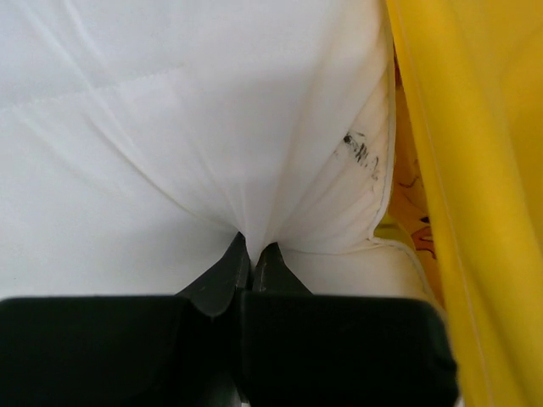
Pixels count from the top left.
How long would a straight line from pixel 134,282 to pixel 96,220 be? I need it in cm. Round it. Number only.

4

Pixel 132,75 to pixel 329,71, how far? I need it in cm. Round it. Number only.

11

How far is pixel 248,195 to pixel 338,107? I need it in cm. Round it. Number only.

7

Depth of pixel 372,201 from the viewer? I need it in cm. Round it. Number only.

18

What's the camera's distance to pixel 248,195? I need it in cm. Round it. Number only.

17

